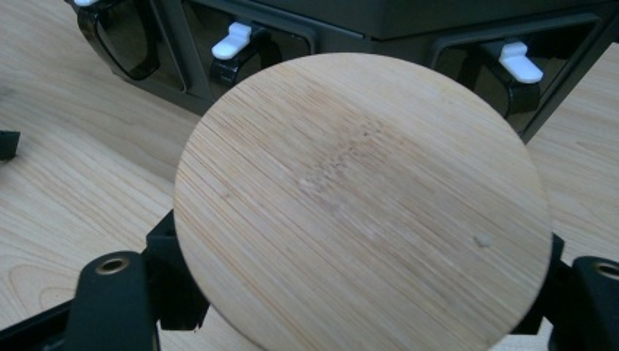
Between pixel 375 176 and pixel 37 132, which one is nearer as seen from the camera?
pixel 375 176

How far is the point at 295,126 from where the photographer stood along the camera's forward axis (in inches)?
3.05

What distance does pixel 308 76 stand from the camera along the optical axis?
0.085 meters

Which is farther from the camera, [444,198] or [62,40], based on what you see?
[62,40]

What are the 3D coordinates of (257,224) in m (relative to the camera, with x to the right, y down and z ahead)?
(-0.011, 0.010, 0.066)

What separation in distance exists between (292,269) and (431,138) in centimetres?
4.4

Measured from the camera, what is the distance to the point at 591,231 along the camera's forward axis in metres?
0.210

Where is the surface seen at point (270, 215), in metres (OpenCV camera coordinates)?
(-0.008, 0.009, 0.067)

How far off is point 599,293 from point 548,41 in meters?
0.139

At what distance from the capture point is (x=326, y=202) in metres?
0.068

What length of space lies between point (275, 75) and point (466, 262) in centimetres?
6.4

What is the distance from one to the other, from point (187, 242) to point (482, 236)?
6.0 cm

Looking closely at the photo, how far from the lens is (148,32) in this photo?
0.213 meters

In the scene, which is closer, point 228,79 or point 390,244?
point 390,244

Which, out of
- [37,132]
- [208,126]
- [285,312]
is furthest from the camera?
[37,132]

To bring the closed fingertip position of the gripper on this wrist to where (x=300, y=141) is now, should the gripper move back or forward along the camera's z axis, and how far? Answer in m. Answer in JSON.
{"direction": "back", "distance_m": 0.037}

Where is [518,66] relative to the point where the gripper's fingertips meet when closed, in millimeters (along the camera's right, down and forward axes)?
(88, -57, 33)

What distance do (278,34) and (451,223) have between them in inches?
4.96

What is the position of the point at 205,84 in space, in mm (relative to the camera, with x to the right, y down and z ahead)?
(-74, -65, 226)

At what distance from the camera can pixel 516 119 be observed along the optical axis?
158mm

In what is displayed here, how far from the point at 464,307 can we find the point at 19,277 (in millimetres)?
254

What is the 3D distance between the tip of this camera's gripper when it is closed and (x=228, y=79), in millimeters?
89

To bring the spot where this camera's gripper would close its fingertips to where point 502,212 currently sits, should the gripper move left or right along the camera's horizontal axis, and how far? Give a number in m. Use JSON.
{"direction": "right", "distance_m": 0.032}

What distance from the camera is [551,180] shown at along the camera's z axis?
23.4 centimetres

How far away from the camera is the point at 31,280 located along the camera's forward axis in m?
0.196

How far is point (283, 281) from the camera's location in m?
0.061

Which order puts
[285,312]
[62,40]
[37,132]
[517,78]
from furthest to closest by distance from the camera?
1. [62,40]
2. [37,132]
3. [517,78]
4. [285,312]
